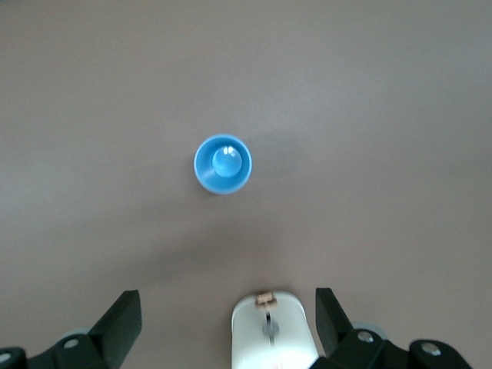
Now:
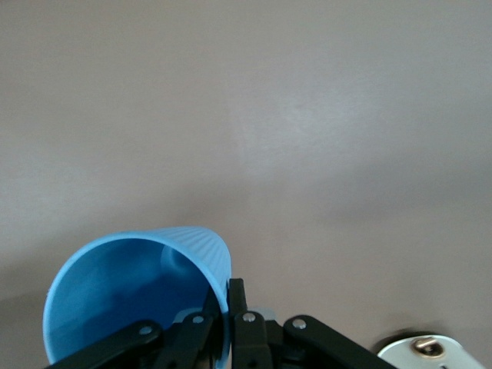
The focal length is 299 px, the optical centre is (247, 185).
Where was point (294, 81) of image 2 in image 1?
[166, 94]
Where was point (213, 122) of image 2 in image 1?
[104, 125]
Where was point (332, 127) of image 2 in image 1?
[197, 129]
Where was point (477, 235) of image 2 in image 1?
[313, 215]
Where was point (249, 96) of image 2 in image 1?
[132, 105]
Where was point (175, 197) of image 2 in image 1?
[78, 183]
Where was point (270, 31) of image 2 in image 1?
[146, 54]
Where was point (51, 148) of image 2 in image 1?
out of view
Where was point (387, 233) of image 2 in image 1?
[242, 213]
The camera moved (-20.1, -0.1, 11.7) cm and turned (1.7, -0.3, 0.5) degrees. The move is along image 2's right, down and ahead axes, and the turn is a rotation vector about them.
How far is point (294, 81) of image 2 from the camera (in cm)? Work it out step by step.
Match in image 1: (166, 94)
Lens distortion: small
Corrected for the turn = (166, 94) rotated by (-1.7, 0.3, -0.5) degrees = (168, 104)
Parallax in x = 168 − 294 = -126 px
Pixels from centre = 168 − 247 = -79 px
Depth = (focal length × move right − pixels from centre × move ahead) / parallax = (299 × (-20.1) − (-79) × 11.7) / (-126) = (-6009.9 − (-924.3)) / (-126) = -5085.6 / (-126) = 40.4 cm
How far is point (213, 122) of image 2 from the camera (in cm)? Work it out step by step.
Match in image 1: (104, 125)
Lens distortion: small
Corrected for the turn = (104, 125) rotated by (-1.7, 0.3, -0.5) degrees = (106, 136)
Parallax in x = 106 − 213 = -107 px
Pixels from centre = 106 − 247 = -141 px
Depth = (focal length × move right − pixels from centre × move ahead) / parallax = (299 × (-20.1) − (-141) × 11.7) / (-107) = (-6009.9 − (-1649.7)) / (-107) = -4360.2 / (-107) = 40.7 cm
